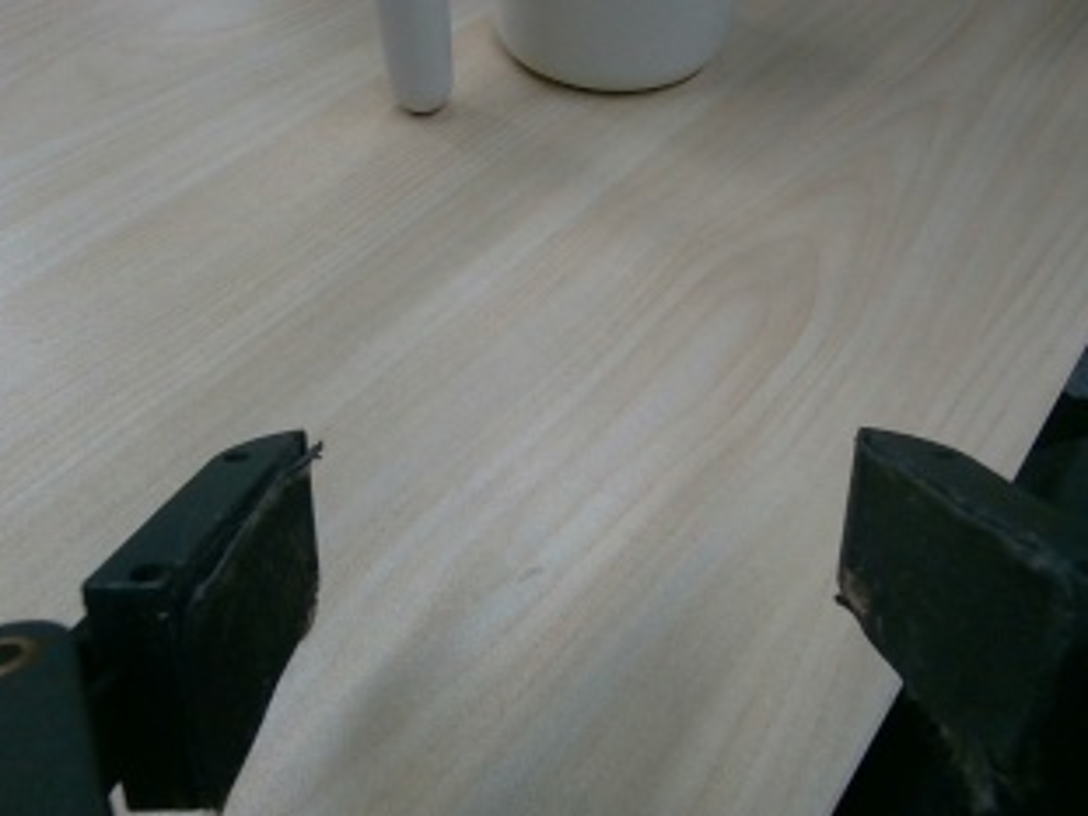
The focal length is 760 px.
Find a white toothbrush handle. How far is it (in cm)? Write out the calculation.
Location: (421, 61)
Endpoints: (386, 57), (449, 57)
Apparent size = 449 - 386 = 63 px
Real size ~ 1.6 cm
Distance = focal length * real size / apparent size = 760 * 1.6 / 63 = 19.3 cm
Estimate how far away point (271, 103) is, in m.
0.213
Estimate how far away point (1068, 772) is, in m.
0.067
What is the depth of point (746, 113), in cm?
21.5
